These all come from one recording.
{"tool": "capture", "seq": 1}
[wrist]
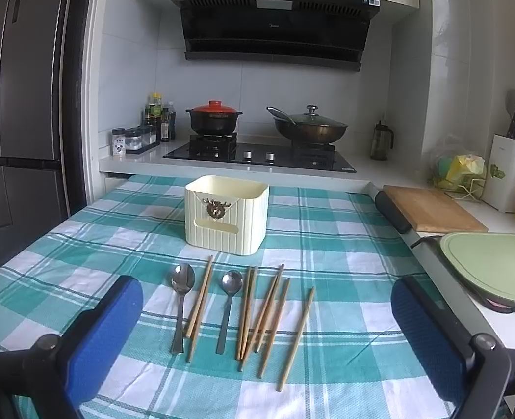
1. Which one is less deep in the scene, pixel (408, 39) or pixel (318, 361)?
Pixel (318, 361)
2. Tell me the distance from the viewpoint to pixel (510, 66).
71.5 cm
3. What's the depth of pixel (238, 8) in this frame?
114.6 cm
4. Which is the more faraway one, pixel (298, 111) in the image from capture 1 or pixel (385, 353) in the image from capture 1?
Pixel (298, 111) in the image from capture 1
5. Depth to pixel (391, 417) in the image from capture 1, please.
26.5 cm
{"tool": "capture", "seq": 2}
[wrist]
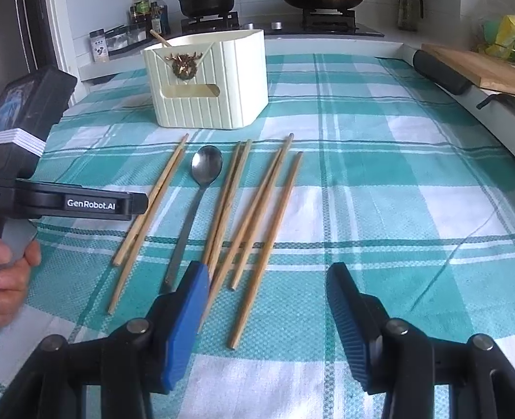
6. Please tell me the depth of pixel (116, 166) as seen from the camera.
36.0 cm
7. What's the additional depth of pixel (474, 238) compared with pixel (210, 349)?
4.2 cm
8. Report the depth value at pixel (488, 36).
55.0 cm
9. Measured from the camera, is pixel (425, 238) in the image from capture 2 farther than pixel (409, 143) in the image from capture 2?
No
